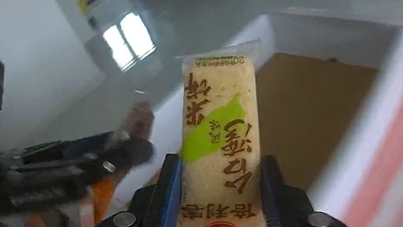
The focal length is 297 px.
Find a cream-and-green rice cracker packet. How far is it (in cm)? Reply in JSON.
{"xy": [220, 134], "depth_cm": 11.6}
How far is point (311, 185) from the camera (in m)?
0.350
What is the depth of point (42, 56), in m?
1.789
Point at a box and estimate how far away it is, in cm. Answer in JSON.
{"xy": [379, 96], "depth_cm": 31.9}
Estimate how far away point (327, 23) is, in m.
0.468
